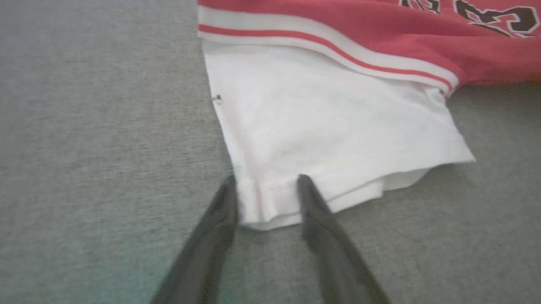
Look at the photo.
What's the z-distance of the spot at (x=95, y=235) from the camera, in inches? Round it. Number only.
3
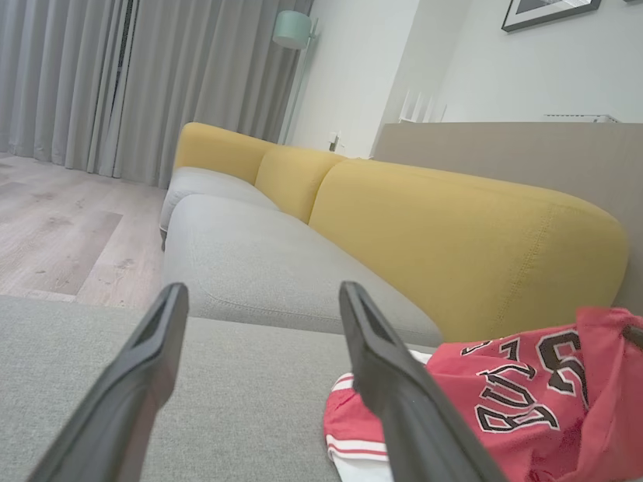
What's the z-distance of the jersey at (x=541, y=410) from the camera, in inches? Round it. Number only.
14
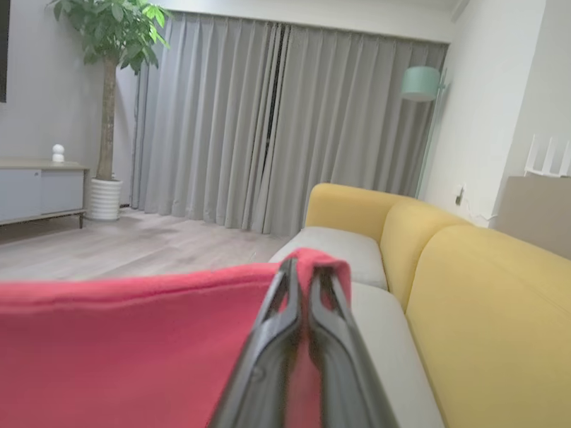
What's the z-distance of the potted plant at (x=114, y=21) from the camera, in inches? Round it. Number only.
107
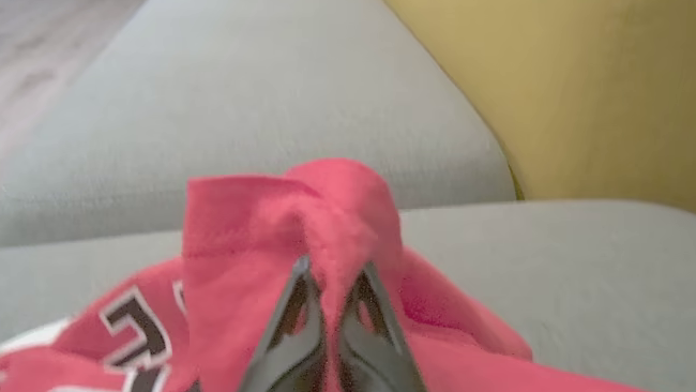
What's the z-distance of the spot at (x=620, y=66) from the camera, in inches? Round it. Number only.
19
